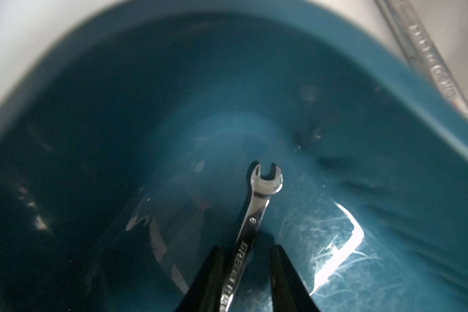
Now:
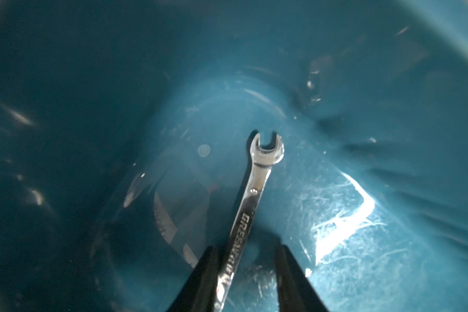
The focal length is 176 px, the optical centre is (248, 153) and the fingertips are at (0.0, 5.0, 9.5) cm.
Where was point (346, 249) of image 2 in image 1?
[343, 282]
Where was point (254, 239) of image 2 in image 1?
[251, 269]
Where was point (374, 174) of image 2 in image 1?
[370, 210]
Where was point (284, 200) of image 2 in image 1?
[283, 230]
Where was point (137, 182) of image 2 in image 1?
[142, 206]
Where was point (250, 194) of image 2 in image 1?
[249, 222]
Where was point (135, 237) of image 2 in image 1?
[130, 263]
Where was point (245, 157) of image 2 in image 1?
[245, 185]
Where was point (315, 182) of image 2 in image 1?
[314, 214]
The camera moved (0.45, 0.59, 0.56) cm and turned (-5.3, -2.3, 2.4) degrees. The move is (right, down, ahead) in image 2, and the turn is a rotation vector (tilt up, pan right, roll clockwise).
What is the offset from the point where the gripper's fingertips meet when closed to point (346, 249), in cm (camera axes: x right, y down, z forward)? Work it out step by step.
Same point in image 1: (343, 282)
Lens distortion: small
Without the rotation = (343, 282) rotated by (5.3, 2.3, -2.4) degrees = (351, 257)
Disparity in y = 257 − 249 = 8 px, too small to triangulate
Estimated depth ≈ 8.9 cm
Right of the camera ≈ 5.0 cm
Down from the camera ≈ 4.5 cm
From the fingertips = (right, down, depth) − fingertips = (5.0, 4.5, 8.9) − (0.0, 5.0, 9.5) = (5.0, -0.5, -0.6) cm
Between the fingers? maybe
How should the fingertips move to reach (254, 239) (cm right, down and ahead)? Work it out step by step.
Same point in image 1: (251, 269)
Lens distortion: small
Without the rotation = (251, 269) rotated by (5.3, 2.3, -2.4) degrees = (262, 247)
Disparity in x = 262 − 254 = 8 px, too small to triangulate
Estimated depth ≈ 8.7 cm
Right of the camera ≈ 0.3 cm
Down from the camera ≈ 4.0 cm
From the fingertips = (right, down, depth) − fingertips = (0.3, 4.0, 8.7) − (0.0, 5.0, 9.5) = (0.3, -1.0, -0.8) cm
Between the fingers? maybe
